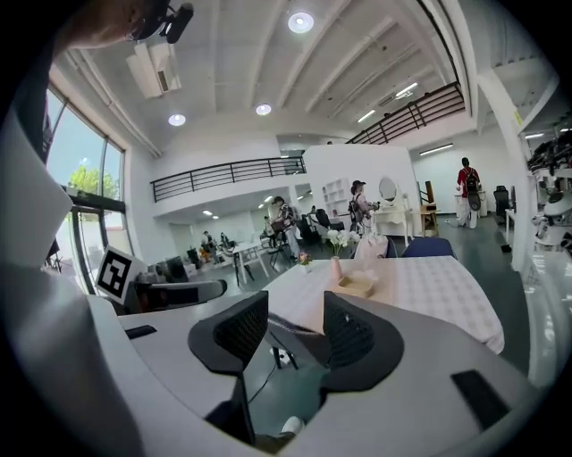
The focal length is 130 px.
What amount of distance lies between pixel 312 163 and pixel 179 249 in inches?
260.26

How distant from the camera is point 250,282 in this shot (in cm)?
268.5

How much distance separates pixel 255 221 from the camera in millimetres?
5817

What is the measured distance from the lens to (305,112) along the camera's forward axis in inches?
205.83

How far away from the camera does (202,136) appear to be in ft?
13.357

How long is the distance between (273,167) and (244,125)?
2.176 m

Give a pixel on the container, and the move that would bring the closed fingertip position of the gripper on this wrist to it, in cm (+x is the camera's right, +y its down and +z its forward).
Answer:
(357, 286), offset (36.6, 26.5, 52.4)

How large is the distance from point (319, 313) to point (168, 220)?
6623 mm

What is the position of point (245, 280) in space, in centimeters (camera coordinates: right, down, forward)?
(-95.0, 116.1, 269.7)

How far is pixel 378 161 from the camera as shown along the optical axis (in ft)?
9.167

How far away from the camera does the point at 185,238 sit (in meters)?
5.392

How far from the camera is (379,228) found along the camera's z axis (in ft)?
10.354

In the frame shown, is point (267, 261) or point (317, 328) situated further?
point (267, 261)

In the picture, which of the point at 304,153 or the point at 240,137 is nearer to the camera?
the point at 240,137

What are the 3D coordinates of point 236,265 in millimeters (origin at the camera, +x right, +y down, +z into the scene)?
(-1098, 803, 2614)

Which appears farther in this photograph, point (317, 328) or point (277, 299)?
point (277, 299)

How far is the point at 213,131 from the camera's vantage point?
417.7cm

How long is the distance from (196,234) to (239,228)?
1.938 metres
